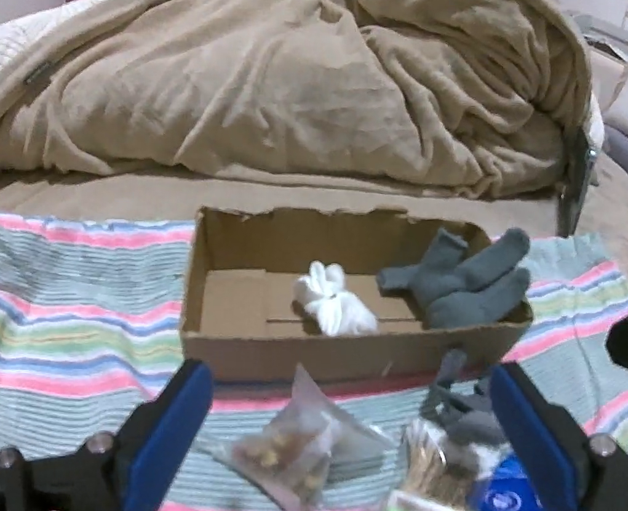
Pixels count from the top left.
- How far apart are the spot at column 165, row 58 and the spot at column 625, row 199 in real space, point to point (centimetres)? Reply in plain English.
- Straight-line distance, the spot at column 165, row 58 to the spot at column 625, row 199: 107.3 centimetres.
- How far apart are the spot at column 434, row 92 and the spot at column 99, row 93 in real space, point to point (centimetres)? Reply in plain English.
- Straight-line distance, the spot at column 434, row 92 to the spot at column 99, row 93: 46.1 centimetres.
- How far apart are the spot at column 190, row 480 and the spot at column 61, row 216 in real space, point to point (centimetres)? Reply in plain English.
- Straight-line distance, the spot at column 190, row 480 to the spot at column 61, row 216: 36.7 centimetres.
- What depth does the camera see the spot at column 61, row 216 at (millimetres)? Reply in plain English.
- From where the picture was taken, the spot at column 61, row 216 is about 398 millimetres away.
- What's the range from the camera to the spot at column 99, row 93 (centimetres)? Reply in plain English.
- The spot at column 99, row 93 is at a depth of 40.2 centimetres.
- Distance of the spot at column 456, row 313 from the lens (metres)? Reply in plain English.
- Relative to the camera, the spot at column 456, row 313 sits at a depth of 0.282 metres.
